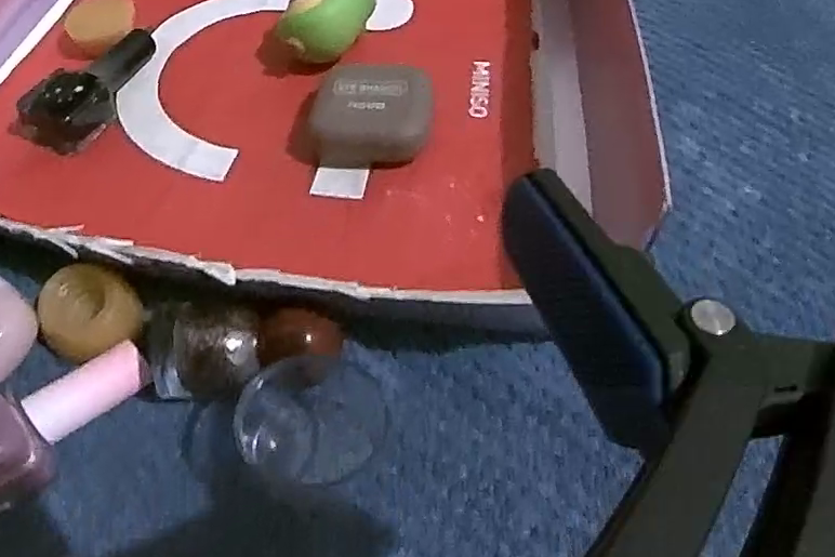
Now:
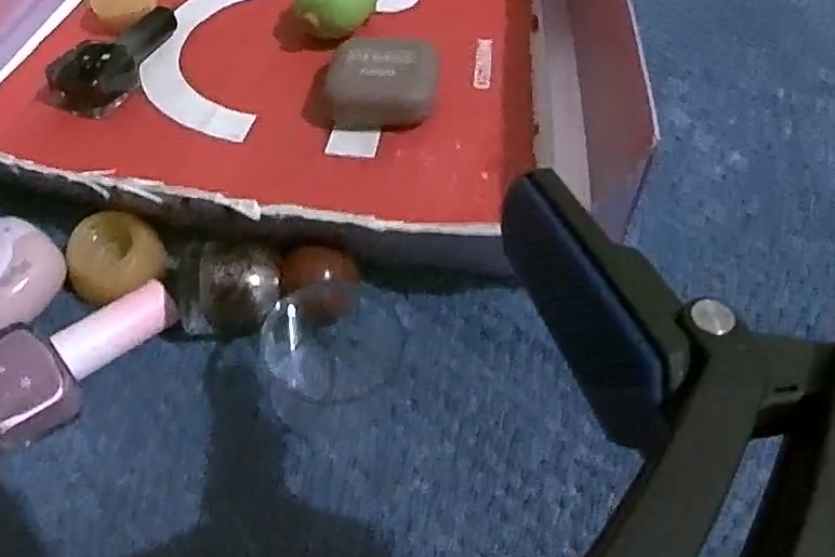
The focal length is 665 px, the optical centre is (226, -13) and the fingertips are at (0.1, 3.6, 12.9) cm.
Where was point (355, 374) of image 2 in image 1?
[339, 439]
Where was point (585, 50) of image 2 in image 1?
[588, 67]
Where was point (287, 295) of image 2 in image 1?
[265, 367]
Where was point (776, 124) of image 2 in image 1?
[790, 151]
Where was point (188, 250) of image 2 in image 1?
[164, 308]
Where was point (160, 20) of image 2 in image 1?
[137, 43]
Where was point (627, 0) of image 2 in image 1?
[633, 13]
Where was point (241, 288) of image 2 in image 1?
[218, 353]
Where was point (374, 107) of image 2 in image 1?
[363, 144]
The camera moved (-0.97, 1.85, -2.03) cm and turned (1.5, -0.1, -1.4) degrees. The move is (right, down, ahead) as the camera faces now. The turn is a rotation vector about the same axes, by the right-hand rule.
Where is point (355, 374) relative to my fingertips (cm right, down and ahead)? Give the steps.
Same point in image 1: (339, 439)
Lens distortion: too large to triangulate
Depth ~ 17.8 cm
Right of the camera ~ 4.0 cm
Down from the camera ~ 12.0 cm
From the fingertips = (right, down, depth) - fingertips = (4.0, 12.0, 17.8) - (0.1, 3.6, 12.9) = (3.9, 8.4, 4.9) cm
Would the fingertips close on that exact spot? no
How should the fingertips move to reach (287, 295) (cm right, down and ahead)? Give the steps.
Same point in image 1: (265, 367)
Lens distortion: too large to triangulate
Depth ~ 18.9 cm
Right of the camera ~ 1.9 cm
Down from the camera ~ 9.5 cm
From the fingertips = (right, down, depth) - fingertips = (1.9, 9.5, 18.9) - (0.1, 3.6, 12.9) = (1.8, 5.9, 6.0) cm
Would the fingertips close on that exact spot? no
